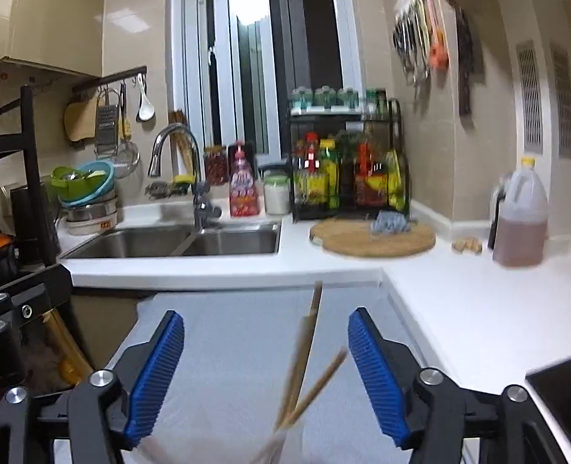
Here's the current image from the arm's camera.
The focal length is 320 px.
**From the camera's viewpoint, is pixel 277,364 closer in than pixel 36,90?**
yes

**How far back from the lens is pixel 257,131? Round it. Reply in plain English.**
I'd say 123 centimetres.

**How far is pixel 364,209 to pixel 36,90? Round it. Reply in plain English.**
Best guess: 135 centimetres.

